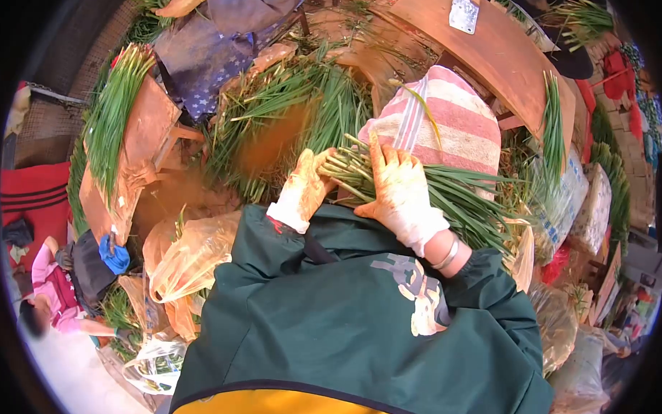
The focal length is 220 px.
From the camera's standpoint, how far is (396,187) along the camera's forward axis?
0.30 m

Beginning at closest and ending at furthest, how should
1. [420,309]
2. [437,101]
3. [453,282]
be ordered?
1. [420,309]
2. [453,282]
3. [437,101]

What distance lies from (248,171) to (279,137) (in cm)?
16.6

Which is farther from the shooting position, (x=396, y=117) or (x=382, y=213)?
(x=396, y=117)

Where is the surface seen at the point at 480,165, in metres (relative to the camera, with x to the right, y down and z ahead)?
(0.269, -0.074, 0.329)

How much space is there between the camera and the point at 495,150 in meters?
0.32

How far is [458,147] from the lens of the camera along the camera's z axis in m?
0.33

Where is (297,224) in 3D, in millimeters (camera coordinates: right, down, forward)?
(-49, 25, 319)

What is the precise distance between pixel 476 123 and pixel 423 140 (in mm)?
116

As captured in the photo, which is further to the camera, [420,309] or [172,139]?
[172,139]

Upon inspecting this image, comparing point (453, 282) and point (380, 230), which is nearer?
point (453, 282)

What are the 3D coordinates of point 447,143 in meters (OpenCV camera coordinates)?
(0.201, -0.110, 0.334)

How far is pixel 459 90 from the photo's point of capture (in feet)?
1.05

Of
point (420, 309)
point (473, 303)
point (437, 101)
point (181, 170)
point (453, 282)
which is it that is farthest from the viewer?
point (181, 170)

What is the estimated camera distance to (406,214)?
28.1cm

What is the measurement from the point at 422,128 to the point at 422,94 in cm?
7.0

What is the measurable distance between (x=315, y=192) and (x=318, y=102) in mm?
434

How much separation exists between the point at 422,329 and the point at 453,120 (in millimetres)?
330

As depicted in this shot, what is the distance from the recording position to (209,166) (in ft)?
2.63

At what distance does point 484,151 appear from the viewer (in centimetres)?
32.2

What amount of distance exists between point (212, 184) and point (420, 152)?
78.3 centimetres

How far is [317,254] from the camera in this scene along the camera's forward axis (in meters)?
0.35

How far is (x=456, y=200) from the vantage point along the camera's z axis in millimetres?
335
